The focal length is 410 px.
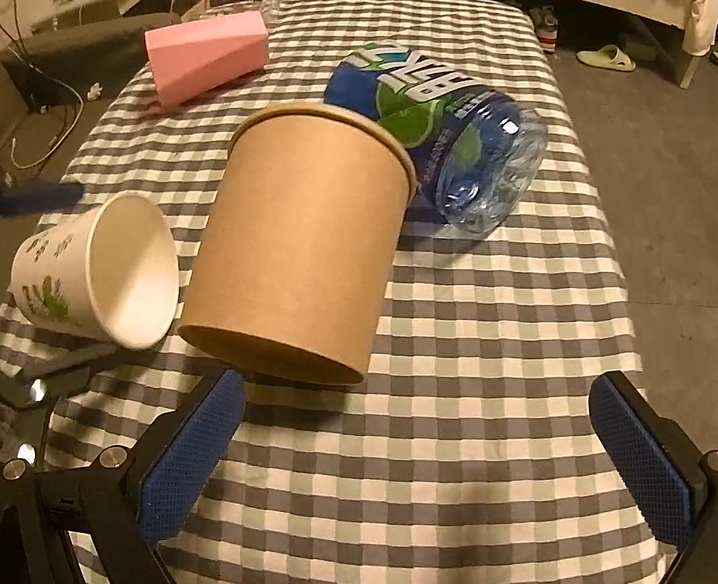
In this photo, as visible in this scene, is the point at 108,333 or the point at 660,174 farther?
the point at 660,174

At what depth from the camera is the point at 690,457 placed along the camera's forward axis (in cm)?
6.0

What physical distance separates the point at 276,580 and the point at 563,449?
13.4cm

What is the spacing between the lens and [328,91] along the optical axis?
205mm

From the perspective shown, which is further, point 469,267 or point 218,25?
point 218,25

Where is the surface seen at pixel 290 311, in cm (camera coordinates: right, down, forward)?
(-2.0, 0.6, 12.3)

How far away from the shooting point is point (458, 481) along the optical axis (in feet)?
0.51

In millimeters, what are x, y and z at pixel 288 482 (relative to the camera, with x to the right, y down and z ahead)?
(-31, 80, 161)

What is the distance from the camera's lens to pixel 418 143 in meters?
0.18

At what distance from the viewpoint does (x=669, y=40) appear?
3.503 ft

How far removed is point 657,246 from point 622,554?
0.90 meters

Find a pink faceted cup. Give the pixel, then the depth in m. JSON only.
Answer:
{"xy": [211, 58], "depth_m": 0.261}

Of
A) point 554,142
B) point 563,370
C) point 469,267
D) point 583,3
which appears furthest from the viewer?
point 583,3

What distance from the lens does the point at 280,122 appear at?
144 millimetres

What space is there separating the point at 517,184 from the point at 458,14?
0.883 feet

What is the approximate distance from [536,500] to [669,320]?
78.7cm

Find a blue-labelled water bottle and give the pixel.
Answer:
(438, 134)

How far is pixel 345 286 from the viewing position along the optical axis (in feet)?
0.44

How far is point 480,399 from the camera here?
170mm
